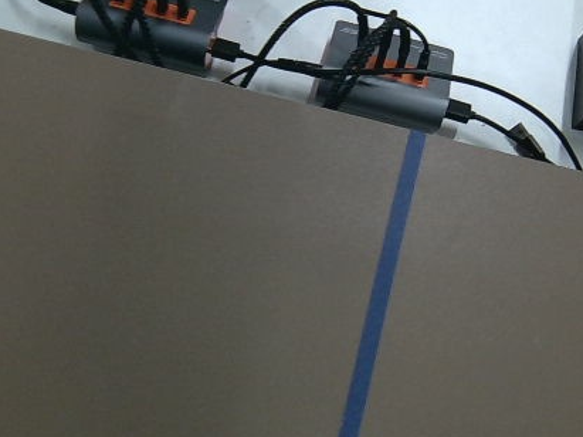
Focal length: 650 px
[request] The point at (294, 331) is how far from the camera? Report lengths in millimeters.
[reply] 344
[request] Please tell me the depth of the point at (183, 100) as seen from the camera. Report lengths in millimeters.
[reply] 374
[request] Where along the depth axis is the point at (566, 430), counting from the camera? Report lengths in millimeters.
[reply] 336
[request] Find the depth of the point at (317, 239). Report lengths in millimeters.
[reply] 357
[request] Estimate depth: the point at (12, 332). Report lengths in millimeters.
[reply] 338
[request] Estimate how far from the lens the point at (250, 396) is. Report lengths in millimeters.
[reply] 335
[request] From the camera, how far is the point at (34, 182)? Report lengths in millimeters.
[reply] 358
